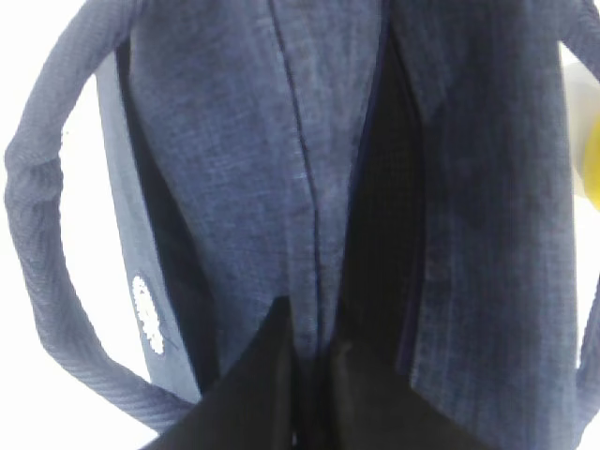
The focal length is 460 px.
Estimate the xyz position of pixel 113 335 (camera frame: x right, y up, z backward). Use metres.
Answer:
(-0.129, -0.087, -0.321)

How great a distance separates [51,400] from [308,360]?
1.052ft

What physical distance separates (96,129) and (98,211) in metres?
0.055

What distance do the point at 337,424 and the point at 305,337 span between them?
27mm

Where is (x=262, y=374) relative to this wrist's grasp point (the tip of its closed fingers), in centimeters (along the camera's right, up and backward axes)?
(-0.9, 0.3, 3.9)

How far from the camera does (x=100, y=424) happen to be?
12.94 inches

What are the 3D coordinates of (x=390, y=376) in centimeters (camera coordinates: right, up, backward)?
(1.6, -2.9, -8.2)

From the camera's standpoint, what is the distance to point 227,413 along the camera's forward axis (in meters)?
0.070

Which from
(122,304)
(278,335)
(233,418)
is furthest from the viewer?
(122,304)

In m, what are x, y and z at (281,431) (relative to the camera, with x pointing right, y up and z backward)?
(-0.003, -0.032, -0.067)

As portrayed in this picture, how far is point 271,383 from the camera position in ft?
0.256

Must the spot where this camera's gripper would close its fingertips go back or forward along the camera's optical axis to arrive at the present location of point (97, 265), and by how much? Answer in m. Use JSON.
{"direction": "forward", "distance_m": 0.198}

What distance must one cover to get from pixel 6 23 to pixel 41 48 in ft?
0.103

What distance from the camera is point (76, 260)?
321 mm

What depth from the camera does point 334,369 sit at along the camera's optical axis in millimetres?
83

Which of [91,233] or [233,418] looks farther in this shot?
[91,233]

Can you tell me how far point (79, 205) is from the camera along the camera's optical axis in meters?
0.317

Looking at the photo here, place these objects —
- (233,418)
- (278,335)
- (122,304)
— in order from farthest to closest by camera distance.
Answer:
(122,304) > (278,335) > (233,418)

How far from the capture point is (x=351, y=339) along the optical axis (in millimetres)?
95

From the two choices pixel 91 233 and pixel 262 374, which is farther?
pixel 91 233

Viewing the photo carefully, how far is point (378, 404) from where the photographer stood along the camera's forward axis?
0.072m

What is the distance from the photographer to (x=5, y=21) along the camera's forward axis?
31.3 centimetres

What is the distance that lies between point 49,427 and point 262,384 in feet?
1.105

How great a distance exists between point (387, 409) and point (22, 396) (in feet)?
1.177

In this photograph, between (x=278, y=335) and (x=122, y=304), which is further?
(x=122, y=304)

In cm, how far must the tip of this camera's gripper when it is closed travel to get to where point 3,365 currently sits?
31.9
